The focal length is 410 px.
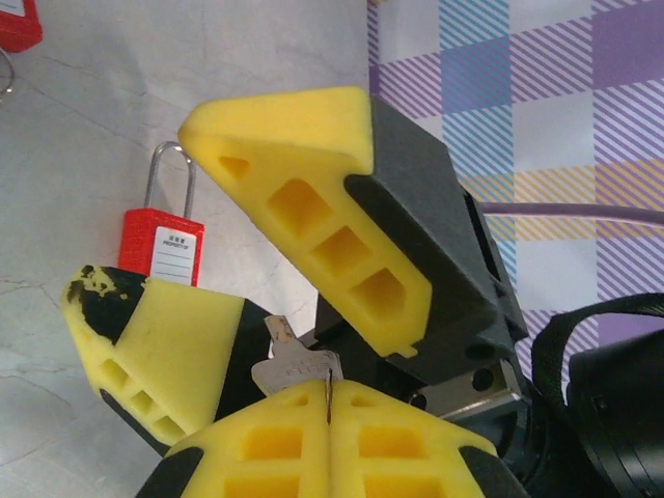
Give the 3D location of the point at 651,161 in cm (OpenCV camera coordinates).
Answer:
(36.7, -10.1, 45.5)

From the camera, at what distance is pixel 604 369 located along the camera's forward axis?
14.1 centimetres

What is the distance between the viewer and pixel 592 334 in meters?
0.468

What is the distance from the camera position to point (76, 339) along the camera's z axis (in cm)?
11.8

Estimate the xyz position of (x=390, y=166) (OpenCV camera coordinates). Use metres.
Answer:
(0.012, -0.015, 0.073)

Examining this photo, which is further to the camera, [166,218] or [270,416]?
[166,218]

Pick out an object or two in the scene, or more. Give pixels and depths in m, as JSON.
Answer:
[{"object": "silver key", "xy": [296, 365], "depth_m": 0.138}]

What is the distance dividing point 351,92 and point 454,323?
0.051 m

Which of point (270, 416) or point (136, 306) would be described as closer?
point (270, 416)

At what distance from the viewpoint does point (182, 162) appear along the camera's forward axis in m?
0.242

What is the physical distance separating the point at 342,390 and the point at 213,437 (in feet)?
0.092

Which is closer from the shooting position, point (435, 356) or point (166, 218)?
point (435, 356)

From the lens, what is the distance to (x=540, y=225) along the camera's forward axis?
508mm

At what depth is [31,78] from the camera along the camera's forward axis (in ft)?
0.558

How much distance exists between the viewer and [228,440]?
6.6cm

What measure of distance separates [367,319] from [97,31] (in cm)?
20.6

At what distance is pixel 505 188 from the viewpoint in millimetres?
524

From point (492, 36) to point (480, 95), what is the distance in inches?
2.99
